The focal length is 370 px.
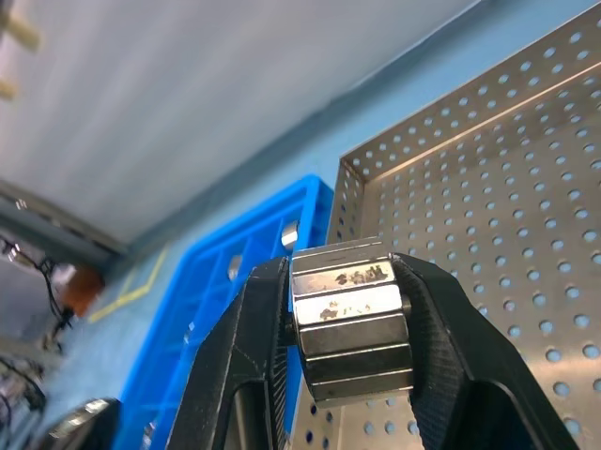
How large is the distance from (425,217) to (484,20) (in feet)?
1.062

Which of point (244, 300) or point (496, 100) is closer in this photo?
point (244, 300)

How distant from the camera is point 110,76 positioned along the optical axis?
66.1cm

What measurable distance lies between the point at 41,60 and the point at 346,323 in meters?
0.803

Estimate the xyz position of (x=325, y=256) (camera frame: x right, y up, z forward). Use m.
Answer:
(0.007, -0.008, 0.089)

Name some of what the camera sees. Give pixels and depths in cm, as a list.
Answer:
- faceted silver roller [349,318]: 7.7 cm

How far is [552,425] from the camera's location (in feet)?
0.176

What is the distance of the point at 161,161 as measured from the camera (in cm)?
81.9

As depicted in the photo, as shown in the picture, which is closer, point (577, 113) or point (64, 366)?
point (577, 113)

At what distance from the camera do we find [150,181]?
874 millimetres

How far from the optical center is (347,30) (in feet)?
1.832

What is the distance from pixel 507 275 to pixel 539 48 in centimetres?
16.9

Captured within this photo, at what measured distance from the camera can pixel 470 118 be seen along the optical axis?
30.7 cm

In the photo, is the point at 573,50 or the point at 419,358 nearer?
the point at 419,358

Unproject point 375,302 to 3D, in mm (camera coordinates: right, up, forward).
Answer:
(16, -16, 78)

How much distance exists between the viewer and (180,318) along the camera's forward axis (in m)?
0.449

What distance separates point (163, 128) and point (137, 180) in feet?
0.629

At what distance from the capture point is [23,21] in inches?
23.39
